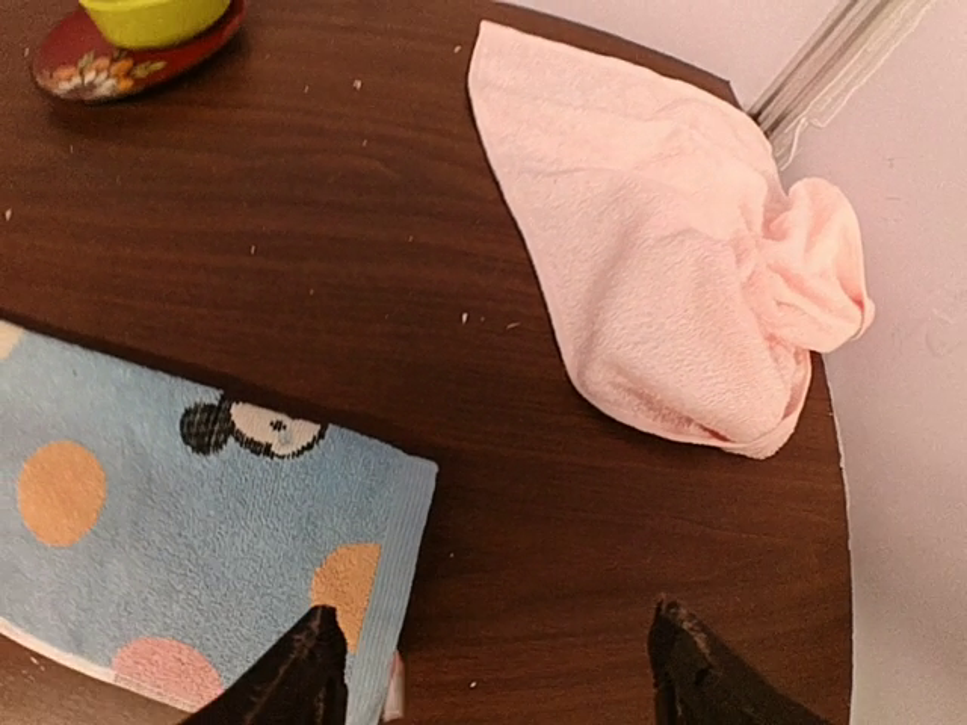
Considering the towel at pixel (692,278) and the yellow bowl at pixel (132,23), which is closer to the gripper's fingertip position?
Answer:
towel
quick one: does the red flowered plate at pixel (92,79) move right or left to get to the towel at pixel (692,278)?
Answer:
right
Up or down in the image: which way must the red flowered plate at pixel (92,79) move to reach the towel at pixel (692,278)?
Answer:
down
